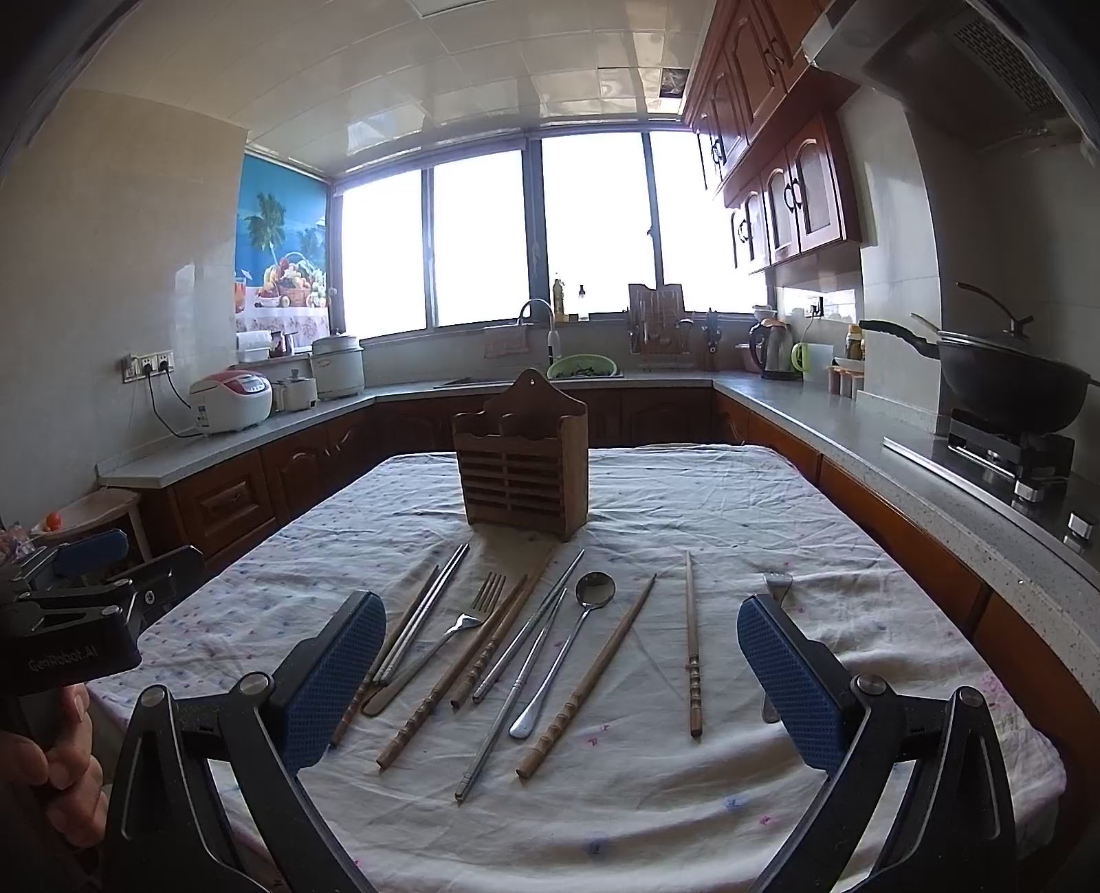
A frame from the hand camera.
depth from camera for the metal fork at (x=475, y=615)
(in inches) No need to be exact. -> About 14 inches from the camera.
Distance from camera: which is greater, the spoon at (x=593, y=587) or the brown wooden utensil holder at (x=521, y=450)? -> Farther: the brown wooden utensil holder
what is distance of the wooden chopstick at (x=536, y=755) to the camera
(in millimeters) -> 201 millimeters from the camera.
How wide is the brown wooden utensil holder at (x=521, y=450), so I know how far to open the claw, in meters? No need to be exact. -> Approximately 0.16 meters.
